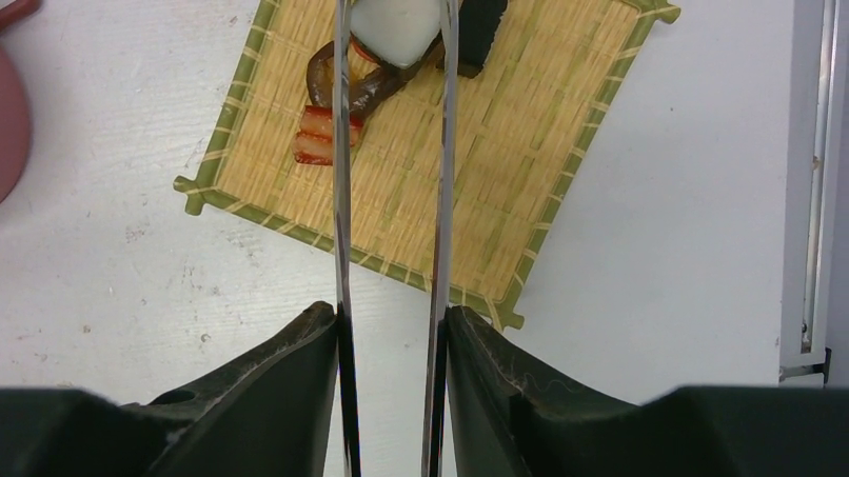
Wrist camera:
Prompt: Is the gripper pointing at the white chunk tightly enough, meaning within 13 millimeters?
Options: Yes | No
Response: No

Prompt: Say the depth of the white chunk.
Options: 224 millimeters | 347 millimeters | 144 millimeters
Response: 224 millimeters

